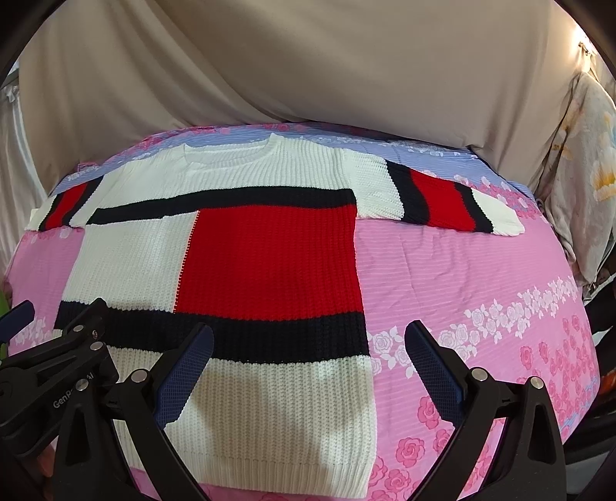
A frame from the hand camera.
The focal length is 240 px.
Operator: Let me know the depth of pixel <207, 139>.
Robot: roughly 48.1 centimeters
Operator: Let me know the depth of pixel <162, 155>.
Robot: roughly 39.3 centimeters
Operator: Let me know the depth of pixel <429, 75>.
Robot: roughly 33.1 centimeters
